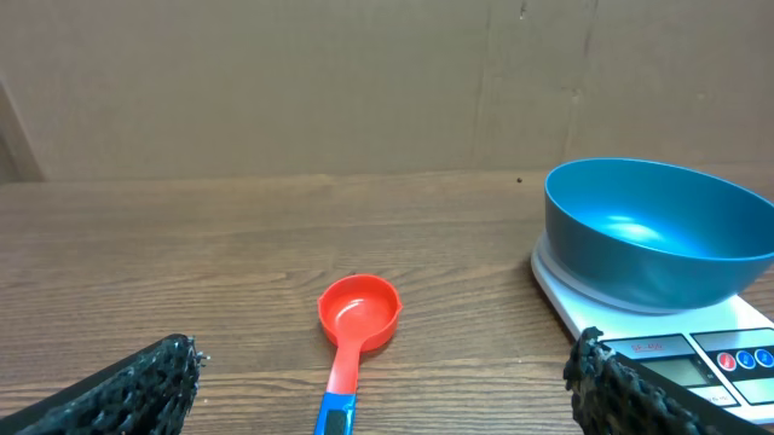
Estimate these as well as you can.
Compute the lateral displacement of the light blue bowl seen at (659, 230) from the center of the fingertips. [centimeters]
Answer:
right by 26.0 cm
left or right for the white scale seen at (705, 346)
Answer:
right
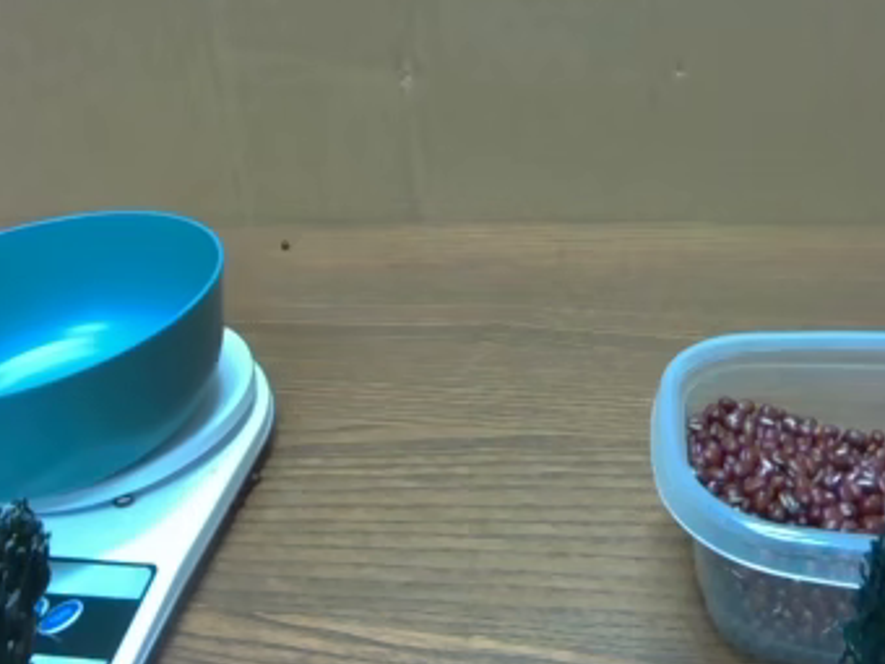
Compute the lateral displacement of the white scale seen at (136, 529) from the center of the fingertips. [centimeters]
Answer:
left by 13.2 cm
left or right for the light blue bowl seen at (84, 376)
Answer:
left
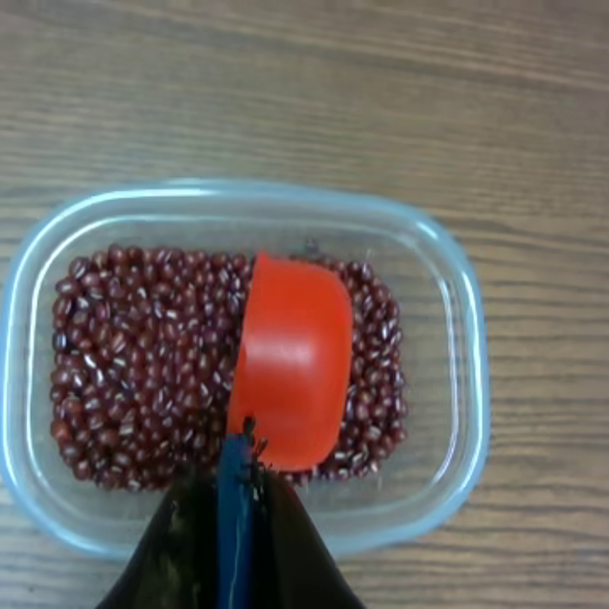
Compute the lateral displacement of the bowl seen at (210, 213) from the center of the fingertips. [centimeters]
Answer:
left by 1.4 cm
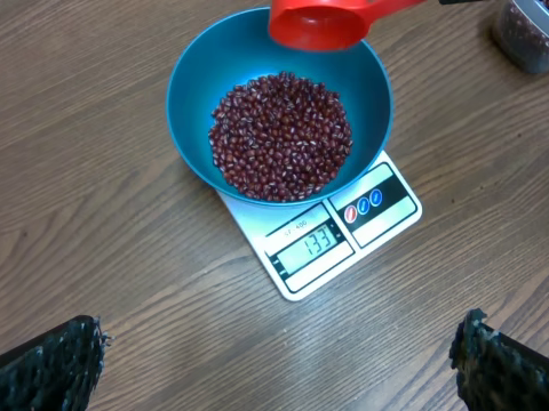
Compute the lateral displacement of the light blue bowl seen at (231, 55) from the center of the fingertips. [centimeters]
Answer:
left by 4.5 cm
